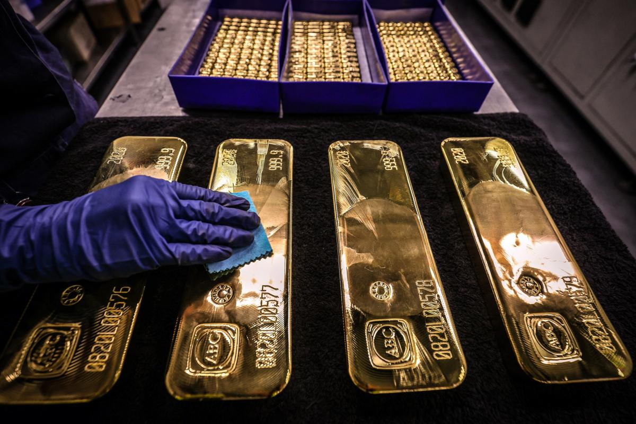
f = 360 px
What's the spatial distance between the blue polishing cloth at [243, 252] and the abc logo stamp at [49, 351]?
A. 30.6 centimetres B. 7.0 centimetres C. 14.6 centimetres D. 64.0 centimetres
C.
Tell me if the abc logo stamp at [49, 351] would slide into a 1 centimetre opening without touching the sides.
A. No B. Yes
A.
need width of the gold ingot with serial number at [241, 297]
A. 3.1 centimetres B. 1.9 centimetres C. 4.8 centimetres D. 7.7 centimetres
D.
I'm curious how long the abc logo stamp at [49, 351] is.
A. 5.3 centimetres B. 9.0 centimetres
A.
